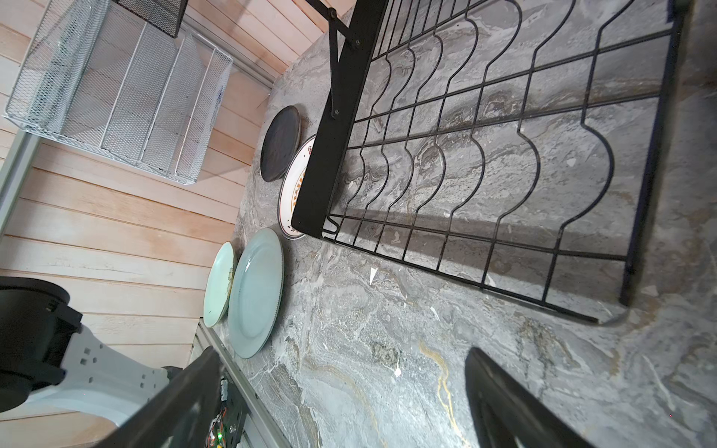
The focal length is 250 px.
more distant of the spot at pixel <119, 211> / the spot at pixel <365, 430> ... the spot at pixel <119, 211>
the spot at pixel <444, 111> camera range ... 0.27 metres
Euclidean distance the spot at pixel <444, 111> to the spot at pixel <176, 271> ... 0.76 metres
distance between the spot at pixel <153, 134> and the spot at pixel <119, 211> ... 0.21 metres
camera range to the spot at pixel <632, 72> ... 0.17 metres
